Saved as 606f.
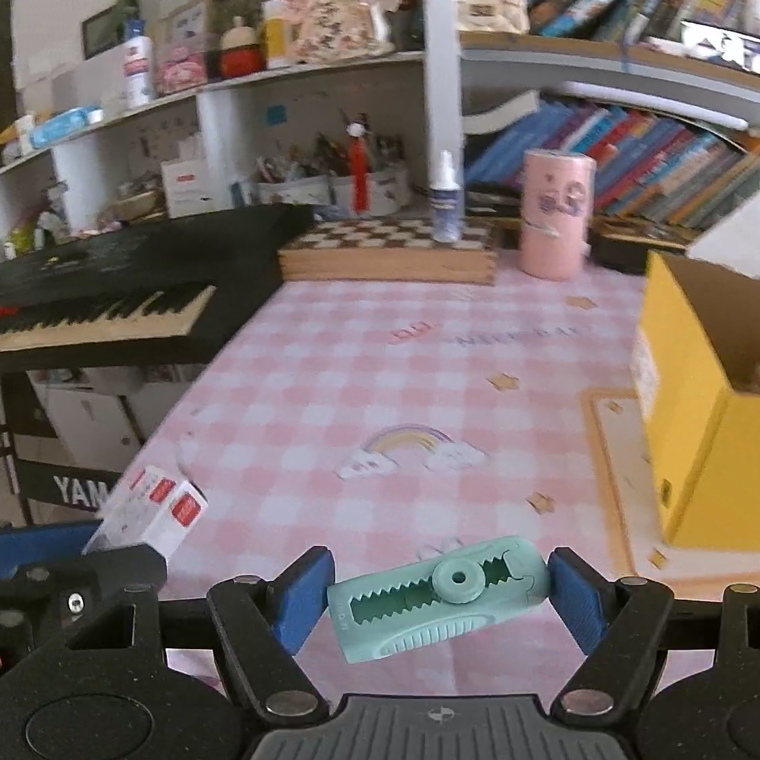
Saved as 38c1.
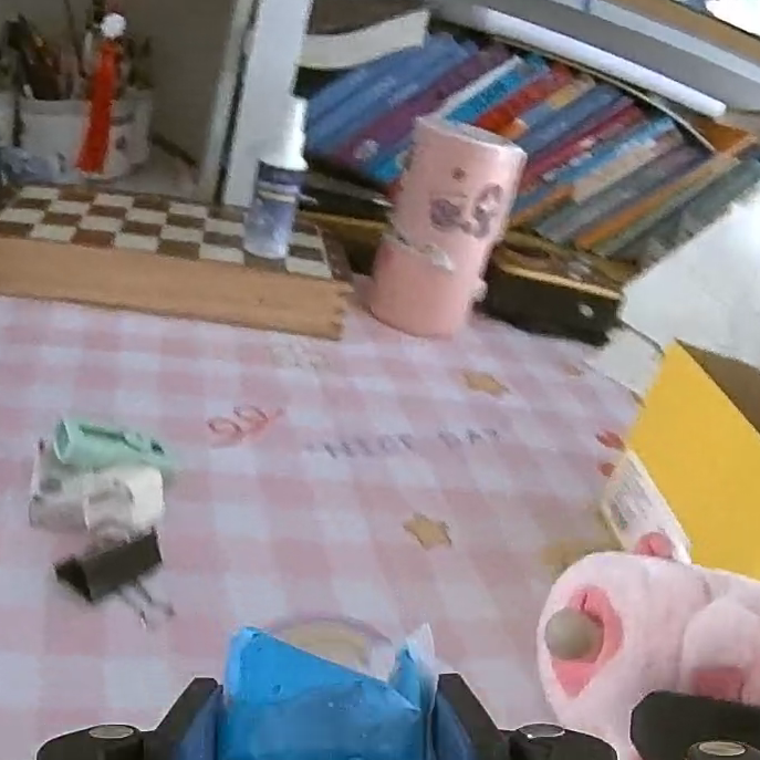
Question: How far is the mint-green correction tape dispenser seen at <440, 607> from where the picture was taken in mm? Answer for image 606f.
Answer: 118 mm

